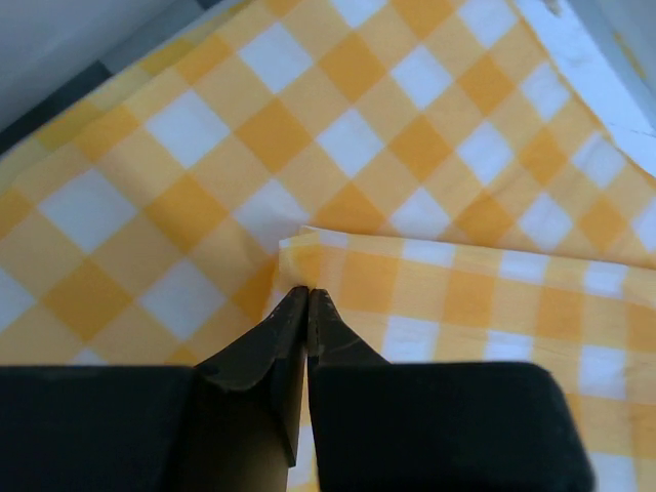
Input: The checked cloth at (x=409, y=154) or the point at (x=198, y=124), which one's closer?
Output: the point at (x=198, y=124)
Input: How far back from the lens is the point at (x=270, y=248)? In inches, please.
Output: 7.0 in
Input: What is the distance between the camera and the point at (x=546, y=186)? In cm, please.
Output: 22.1 cm
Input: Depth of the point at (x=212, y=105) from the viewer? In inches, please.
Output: 6.9 in
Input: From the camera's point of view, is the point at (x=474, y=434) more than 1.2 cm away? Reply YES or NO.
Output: YES
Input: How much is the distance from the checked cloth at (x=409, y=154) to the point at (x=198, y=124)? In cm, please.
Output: 10.0 cm
